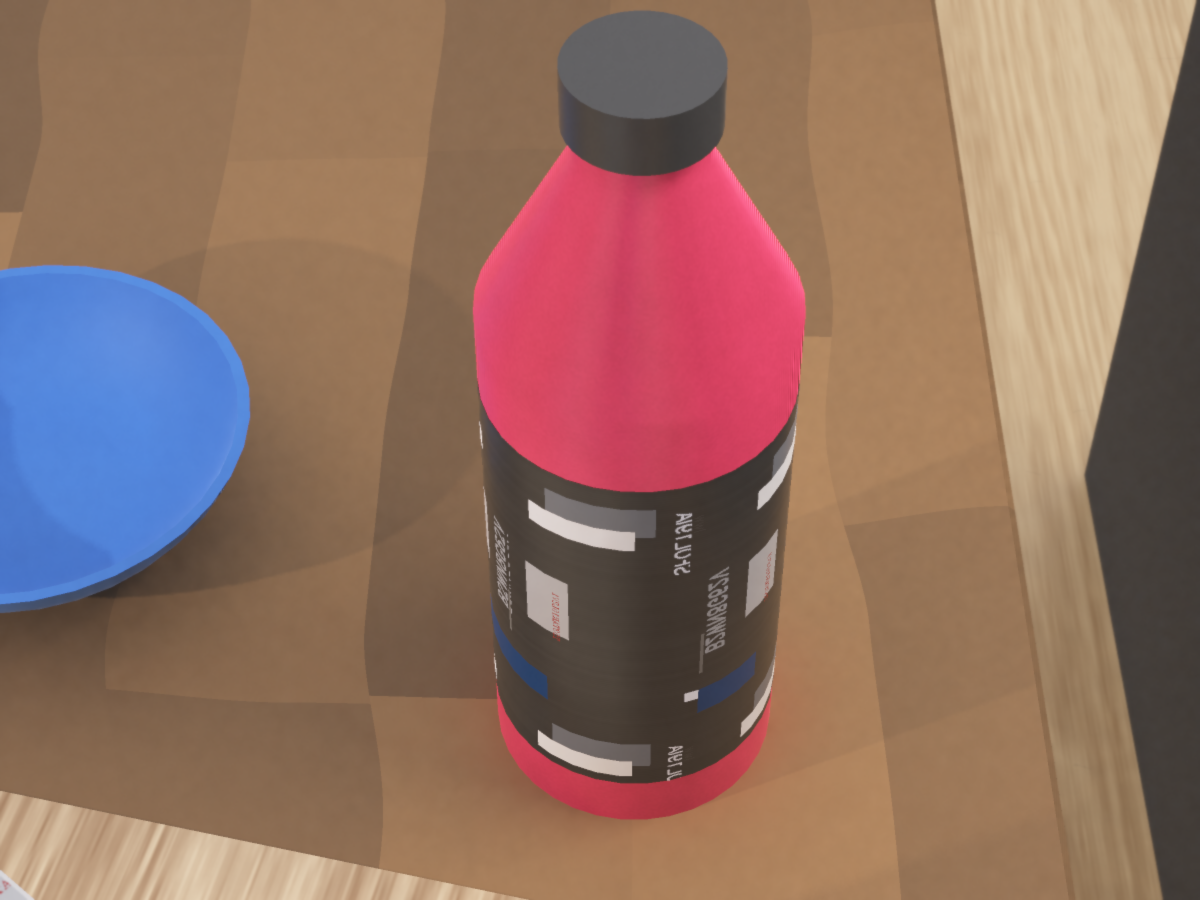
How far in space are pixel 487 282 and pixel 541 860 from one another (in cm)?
14.7

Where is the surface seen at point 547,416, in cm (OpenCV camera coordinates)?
(-1.0, -0.6, 43.1)

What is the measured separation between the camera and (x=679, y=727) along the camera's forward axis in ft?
1.642

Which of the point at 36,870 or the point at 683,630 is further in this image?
the point at 36,870

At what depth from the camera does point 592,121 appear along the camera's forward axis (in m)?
0.397

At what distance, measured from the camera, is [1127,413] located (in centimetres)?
149.5

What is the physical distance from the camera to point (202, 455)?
1.915 ft

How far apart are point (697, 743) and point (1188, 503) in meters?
0.892

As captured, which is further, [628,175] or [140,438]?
[140,438]

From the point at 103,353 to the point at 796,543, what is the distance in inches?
7.49

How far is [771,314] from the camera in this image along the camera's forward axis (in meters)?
0.431

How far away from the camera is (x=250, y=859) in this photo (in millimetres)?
519

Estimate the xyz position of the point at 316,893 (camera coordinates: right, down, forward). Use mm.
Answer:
(-63, 99, 513)

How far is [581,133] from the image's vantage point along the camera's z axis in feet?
1.315

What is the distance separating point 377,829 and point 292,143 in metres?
0.242

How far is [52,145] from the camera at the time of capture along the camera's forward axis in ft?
2.239

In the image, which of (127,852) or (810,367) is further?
(810,367)
